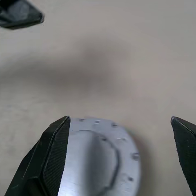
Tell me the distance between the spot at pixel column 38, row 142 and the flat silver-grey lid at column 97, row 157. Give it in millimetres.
58 millimetres
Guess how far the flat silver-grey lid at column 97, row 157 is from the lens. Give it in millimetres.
121 millimetres
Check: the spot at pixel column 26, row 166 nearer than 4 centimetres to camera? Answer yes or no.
no
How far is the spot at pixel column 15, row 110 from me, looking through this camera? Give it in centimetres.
20.6 centimetres
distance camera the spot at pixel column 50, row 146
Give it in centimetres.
7.2 centimetres
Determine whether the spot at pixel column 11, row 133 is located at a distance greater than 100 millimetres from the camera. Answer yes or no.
yes
